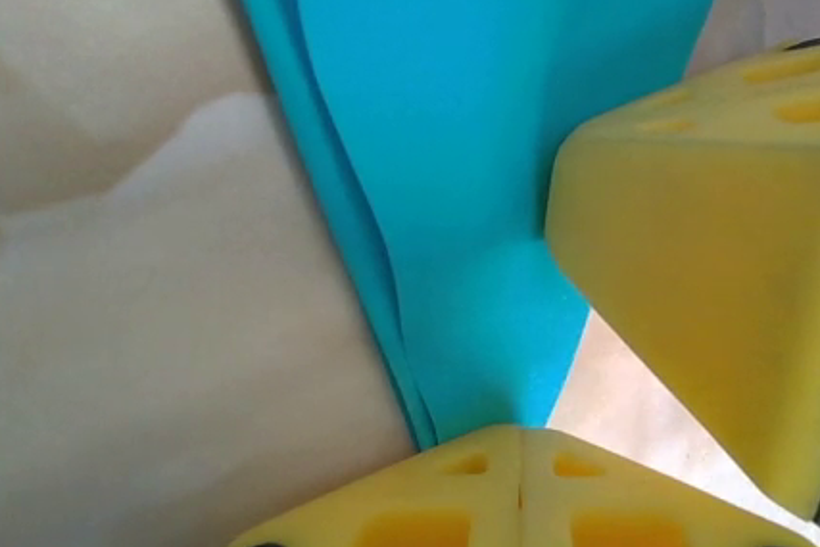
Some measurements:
Prompt: Compute the distance along the gripper's forward axis from the finger tips to the paper located at (490, 12).
Response: 7 millimetres

Prompt: Gripper needs to face the paper located at (490, 12). What's the shift across and up/down?
Response: left: 3 millimetres; up: 55 millimetres

